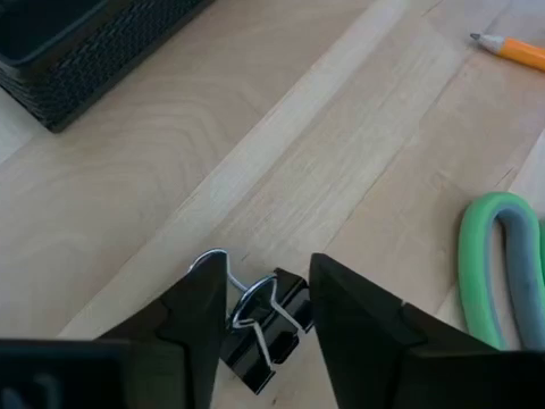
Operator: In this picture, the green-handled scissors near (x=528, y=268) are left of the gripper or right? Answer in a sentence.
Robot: That's right.
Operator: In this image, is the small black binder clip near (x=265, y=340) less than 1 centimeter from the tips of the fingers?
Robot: no
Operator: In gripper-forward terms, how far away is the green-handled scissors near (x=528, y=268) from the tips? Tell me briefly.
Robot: 2.6 centimeters in the pointing direction.
